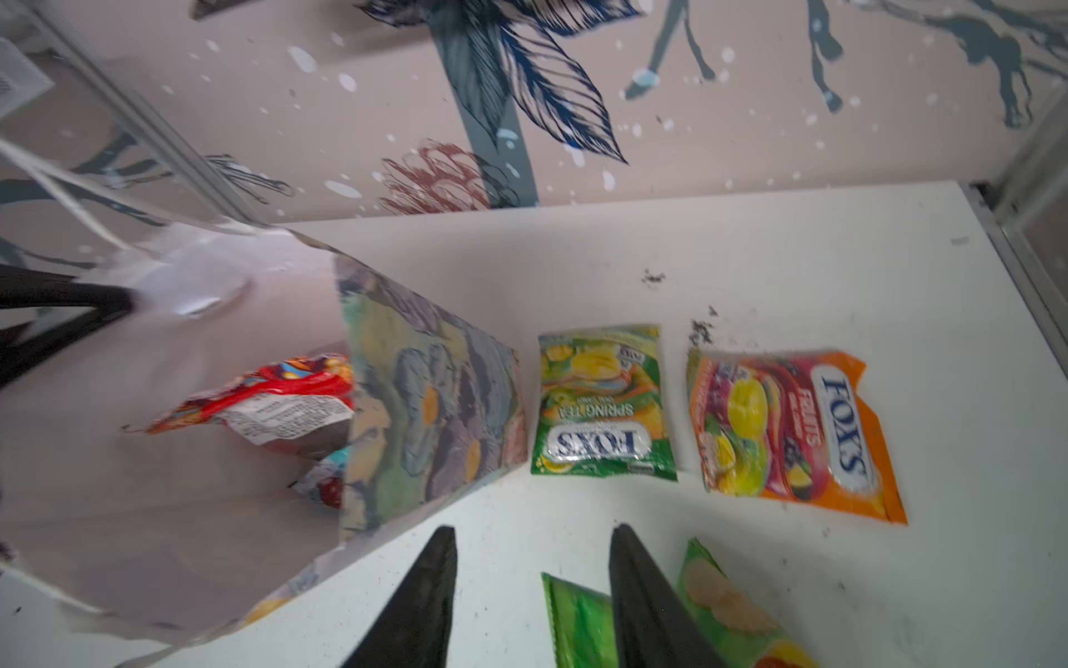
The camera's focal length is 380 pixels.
> What's the minimum gripper opening that fits around the red-orange packet at [791, 441]?
15.2cm
> What's the minimum gripper opening that fits around the green packet at [602, 435]?
11.7cm
> what is distance of the green packet at [602, 435] to the camera
35.4cm
> Range to the red-orange packet at [791, 441]?
30.7cm
